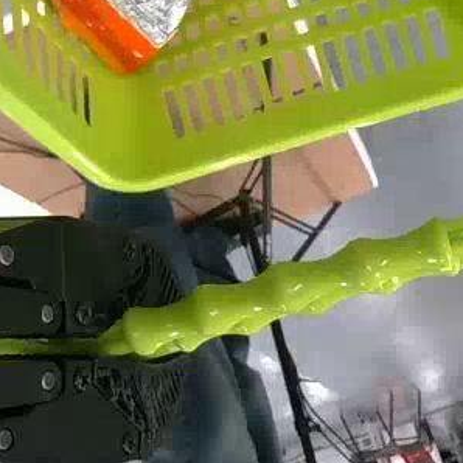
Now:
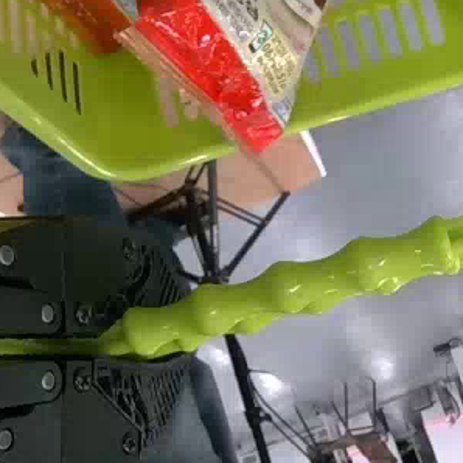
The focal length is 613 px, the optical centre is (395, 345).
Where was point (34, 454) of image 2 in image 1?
on the gripper
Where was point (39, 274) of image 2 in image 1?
on the gripper
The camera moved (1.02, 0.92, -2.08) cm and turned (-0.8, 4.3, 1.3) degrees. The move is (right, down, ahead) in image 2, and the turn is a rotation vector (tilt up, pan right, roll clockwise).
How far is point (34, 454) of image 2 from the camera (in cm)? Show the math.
Same point in image 1: it moves with the camera, so can't triangulate
Estimated depth ≈ 14.9 cm
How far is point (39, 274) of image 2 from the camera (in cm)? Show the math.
Same point in image 1: it moves with the camera, so can't triangulate
Estimated depth ≈ 14.9 cm
